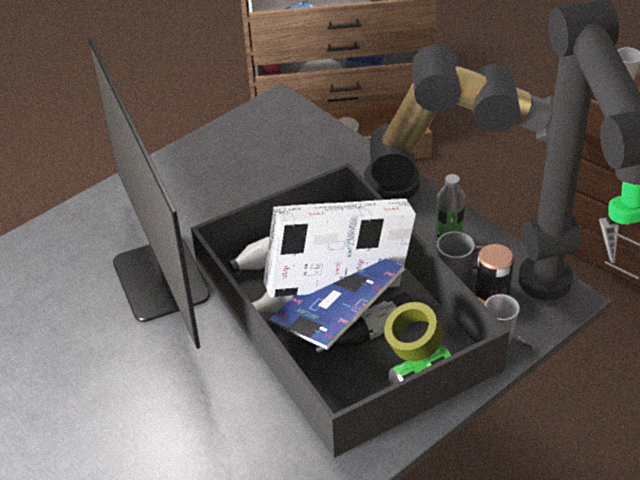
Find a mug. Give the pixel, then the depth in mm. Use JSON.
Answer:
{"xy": [458, 254], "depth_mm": 2427}

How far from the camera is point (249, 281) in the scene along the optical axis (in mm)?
2429

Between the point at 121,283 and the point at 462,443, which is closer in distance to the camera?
the point at 121,283

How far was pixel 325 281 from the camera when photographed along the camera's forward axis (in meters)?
2.259

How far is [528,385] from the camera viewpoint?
10.819ft

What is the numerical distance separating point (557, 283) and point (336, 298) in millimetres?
486

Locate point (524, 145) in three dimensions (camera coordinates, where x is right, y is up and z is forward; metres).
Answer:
(0.757, 0.350, 4.095)

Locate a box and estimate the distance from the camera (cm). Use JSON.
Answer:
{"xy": [333, 242], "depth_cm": 220.3}

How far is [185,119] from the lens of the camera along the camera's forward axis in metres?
4.285

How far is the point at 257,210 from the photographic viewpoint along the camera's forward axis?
245.0 cm

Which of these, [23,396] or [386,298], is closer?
[23,396]

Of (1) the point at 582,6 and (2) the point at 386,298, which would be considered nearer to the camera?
(1) the point at 582,6

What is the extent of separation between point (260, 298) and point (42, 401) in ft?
1.647

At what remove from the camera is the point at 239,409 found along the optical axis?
2184 millimetres

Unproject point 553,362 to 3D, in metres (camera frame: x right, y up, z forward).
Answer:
(0.708, -0.372, 3.356)

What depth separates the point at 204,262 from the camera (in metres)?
2.397

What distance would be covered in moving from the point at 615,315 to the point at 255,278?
59.30 inches

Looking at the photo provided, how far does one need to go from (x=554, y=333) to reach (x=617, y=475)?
0.957 m

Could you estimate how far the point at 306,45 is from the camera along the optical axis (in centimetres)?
375.9
